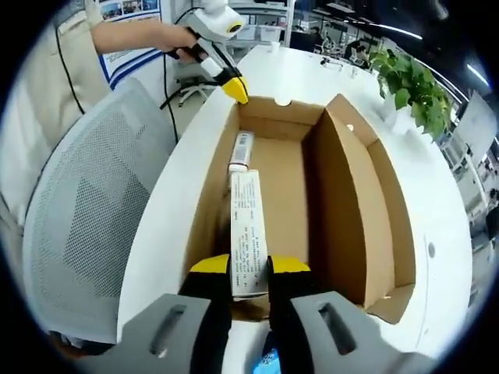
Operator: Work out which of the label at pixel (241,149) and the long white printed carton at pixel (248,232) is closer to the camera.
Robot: I'd say the long white printed carton.
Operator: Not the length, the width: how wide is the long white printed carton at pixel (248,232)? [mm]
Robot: Approximately 26 mm.
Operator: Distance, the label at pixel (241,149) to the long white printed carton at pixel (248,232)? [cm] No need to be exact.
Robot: It's about 16 cm.
